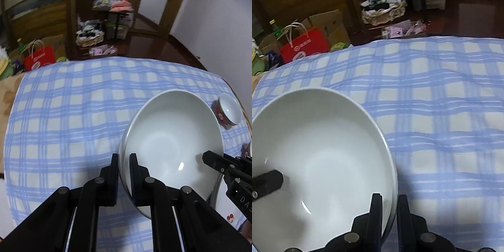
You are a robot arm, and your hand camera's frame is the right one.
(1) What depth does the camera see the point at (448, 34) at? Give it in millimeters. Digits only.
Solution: 1099
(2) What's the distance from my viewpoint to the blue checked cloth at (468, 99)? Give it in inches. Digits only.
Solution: 9.8
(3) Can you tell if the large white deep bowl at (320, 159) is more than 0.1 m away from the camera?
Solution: yes
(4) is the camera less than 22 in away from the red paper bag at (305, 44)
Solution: no
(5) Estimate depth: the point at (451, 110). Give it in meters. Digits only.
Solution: 0.247
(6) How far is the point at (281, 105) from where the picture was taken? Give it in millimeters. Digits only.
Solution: 142
